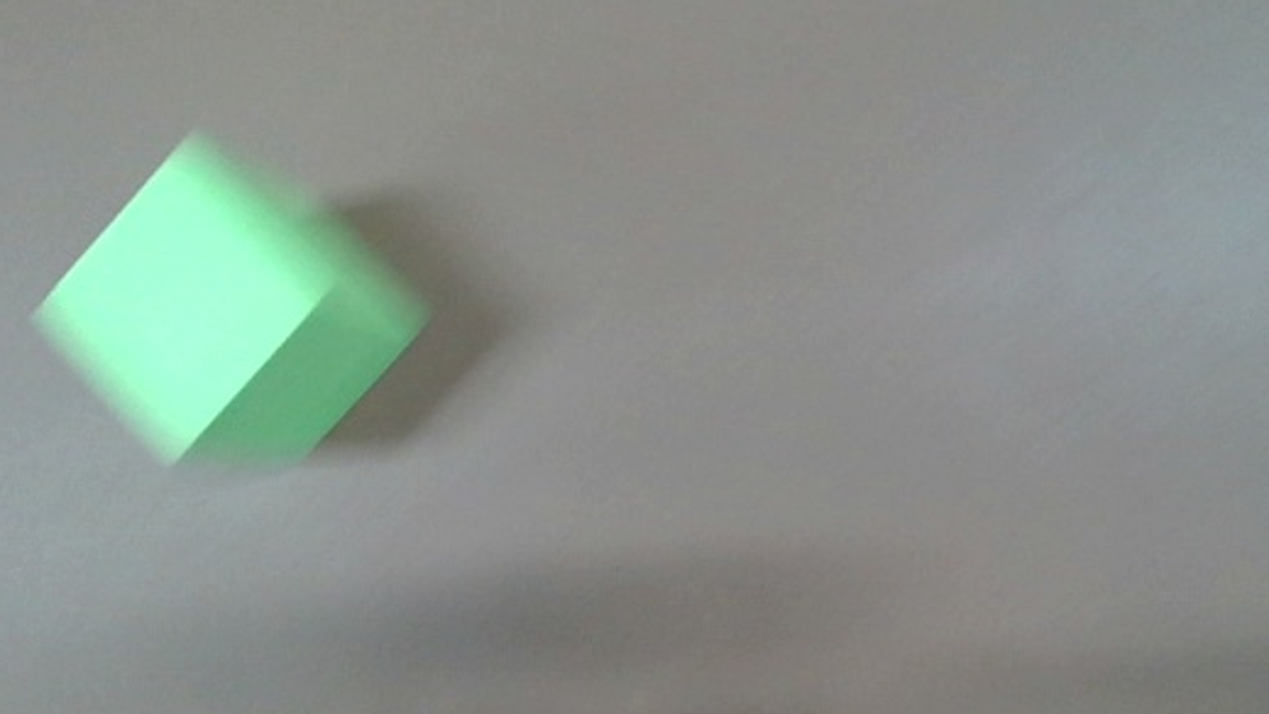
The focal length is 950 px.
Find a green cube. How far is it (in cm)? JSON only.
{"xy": [228, 314], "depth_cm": 24.8}
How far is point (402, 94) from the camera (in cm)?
30.1
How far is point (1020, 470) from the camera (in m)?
0.275
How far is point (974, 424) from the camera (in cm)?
27.7
